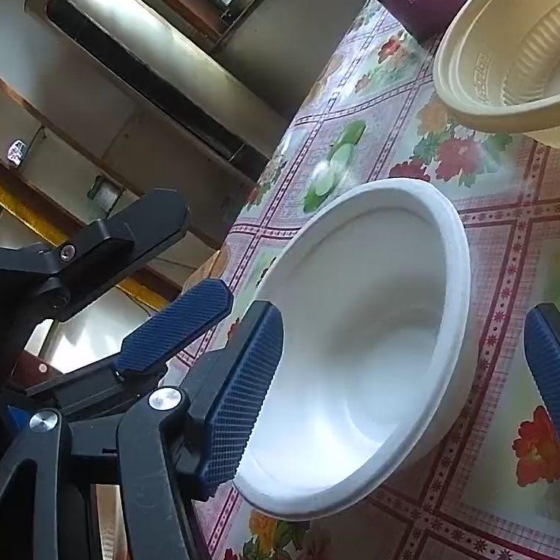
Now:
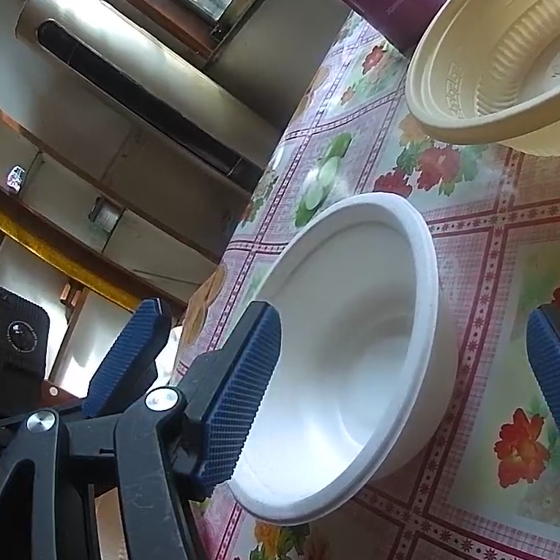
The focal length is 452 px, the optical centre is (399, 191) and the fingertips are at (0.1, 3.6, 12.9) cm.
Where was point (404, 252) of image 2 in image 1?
[429, 240]
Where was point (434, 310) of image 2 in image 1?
[465, 300]
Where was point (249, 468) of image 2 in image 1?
[253, 459]
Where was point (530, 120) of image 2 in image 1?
[558, 114]
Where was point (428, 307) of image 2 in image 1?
[460, 296]
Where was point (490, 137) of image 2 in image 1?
[518, 128]
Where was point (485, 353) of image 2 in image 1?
[505, 348]
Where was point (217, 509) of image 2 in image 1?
[214, 502]
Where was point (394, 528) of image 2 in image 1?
[402, 526]
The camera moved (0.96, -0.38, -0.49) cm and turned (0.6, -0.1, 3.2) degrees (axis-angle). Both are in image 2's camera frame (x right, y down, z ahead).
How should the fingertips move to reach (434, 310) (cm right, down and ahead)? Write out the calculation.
Match in image 1: (465, 300)
Lens distortion: small
Corrected for the turn = (465, 300) rotated by (-0.6, 0.1, -3.2) degrees = (472, 301)
Disparity in x = 472 - 434 = 38 px
Pixels from centre = 472 - 399 = 73 px
Depth = (focal length · move right - pixels from centre · move ahead) / disparity = (452 · 0.96 - 73 · (-0.49)) / 38 = (433.92 - (-35.77)) / 38 = 469.69 / 38 = 12.4 cm
Right of the camera = (x - centre x) · depth / focal length = (434 - 399) · 12.4 / 452 = 1.0 cm
Down from the camera = (y - centre y) · depth / focal length = (310 - 191) · 12.4 / 452 = 3.3 cm
From the fingertips = (right, down, depth) - fingertips = (1.0, 3.3, 12.4) - (0.1, 3.6, 12.9) = (0.9, -0.3, -0.5) cm
Between the fingers? yes
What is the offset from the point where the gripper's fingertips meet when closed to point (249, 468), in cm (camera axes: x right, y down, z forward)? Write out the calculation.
Match in image 1: (253, 459)
Lens distortion: too large to triangulate
Depth by eye ≈ 13.9 cm
Right of the camera ≈ -5.6 cm
Down from the camera ≈ 10.3 cm
From the fingertips = (right, down, depth) - fingertips = (-5.6, 10.3, 13.9) - (0.1, 3.6, 12.9) = (-5.7, 6.7, 1.0) cm
Between the fingers? no
